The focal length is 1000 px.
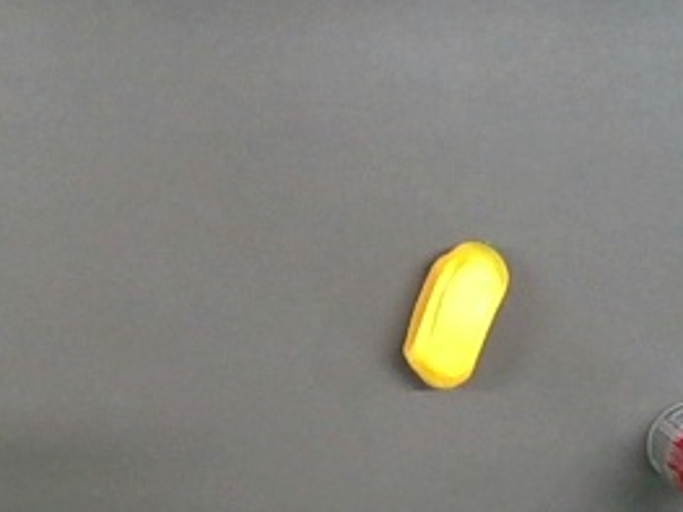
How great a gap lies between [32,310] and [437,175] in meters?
0.247

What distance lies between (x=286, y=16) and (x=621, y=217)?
22.2cm

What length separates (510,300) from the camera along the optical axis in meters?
0.588

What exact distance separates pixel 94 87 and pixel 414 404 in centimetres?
25.9

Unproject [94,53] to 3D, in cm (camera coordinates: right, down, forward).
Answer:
(-13.9, -11.4, 56.4)

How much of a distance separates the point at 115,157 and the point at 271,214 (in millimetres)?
95

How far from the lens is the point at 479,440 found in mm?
594

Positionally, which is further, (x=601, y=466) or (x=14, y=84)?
(x=601, y=466)

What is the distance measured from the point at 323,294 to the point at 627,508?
224mm

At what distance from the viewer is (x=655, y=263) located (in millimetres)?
592

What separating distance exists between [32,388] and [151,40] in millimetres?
213

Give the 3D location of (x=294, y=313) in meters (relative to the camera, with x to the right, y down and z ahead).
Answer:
(-0.028, 0.034, 0.582)

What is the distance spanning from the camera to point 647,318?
0.594 metres

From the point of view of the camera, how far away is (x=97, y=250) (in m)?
0.573

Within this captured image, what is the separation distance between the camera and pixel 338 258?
0.581m

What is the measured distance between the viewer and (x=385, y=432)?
0.591 m

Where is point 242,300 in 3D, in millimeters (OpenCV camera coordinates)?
(-58, 26, 580)

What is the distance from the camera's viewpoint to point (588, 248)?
0.589 m

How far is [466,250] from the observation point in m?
0.557

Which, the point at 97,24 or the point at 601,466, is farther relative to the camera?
the point at 601,466
